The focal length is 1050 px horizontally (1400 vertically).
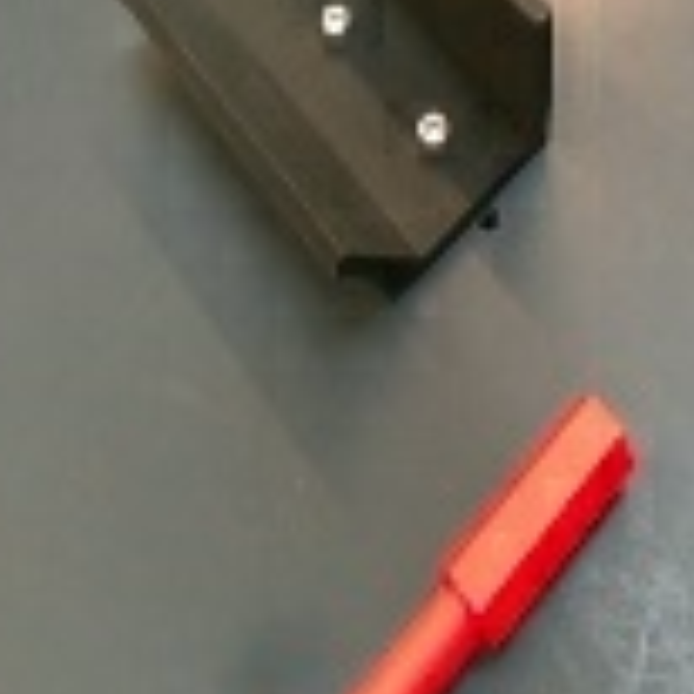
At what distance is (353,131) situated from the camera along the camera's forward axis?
1.144 feet

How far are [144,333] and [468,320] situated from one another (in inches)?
3.93

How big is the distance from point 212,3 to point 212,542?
0.147m

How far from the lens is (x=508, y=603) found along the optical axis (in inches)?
10.88

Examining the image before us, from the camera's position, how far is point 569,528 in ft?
0.926

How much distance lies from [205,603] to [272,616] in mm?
19

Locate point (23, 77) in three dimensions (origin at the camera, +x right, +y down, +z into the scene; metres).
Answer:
(-0.111, -0.072, 0.386)

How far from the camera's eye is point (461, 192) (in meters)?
0.334

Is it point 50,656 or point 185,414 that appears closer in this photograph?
point 50,656

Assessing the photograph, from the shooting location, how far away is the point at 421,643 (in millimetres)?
276

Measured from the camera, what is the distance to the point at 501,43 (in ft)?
1.064

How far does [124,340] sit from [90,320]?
0.51 inches

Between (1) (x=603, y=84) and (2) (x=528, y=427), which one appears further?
(1) (x=603, y=84)

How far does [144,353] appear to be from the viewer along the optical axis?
33.8cm

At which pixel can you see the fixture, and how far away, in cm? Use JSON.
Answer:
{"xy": [347, 90], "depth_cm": 35.5}

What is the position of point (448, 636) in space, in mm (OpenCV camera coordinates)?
(27, 55, 275)

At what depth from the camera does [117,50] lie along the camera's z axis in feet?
1.261

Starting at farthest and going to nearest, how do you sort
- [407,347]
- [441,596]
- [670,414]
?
[407,347], [670,414], [441,596]
